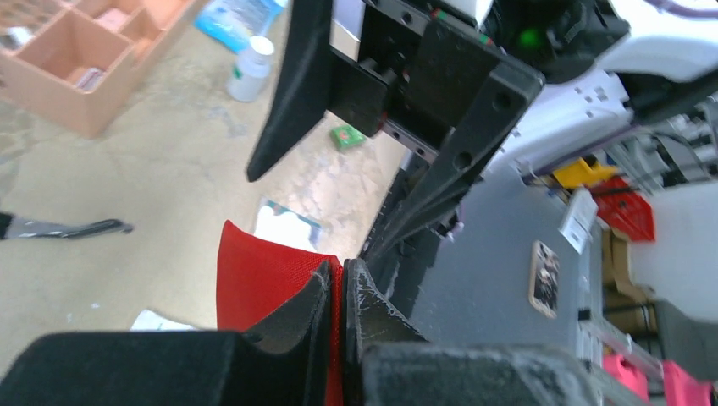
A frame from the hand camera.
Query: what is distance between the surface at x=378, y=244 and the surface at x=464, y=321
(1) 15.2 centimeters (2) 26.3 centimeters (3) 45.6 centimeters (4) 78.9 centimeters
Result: (3) 45.6 centimeters
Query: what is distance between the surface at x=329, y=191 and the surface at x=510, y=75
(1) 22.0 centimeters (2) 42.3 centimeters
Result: (2) 42.3 centimeters
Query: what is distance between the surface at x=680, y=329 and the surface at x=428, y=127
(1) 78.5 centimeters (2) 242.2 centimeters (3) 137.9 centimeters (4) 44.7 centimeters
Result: (2) 242.2 centimeters
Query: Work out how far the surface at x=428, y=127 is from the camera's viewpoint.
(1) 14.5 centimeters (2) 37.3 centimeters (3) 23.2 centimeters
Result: (3) 23.2 centimeters
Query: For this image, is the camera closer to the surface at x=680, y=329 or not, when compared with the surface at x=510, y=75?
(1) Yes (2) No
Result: (2) No
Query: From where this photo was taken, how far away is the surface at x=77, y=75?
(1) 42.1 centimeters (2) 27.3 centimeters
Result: (1) 42.1 centimeters
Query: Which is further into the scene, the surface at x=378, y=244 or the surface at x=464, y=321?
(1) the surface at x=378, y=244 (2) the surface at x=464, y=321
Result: (2) the surface at x=464, y=321
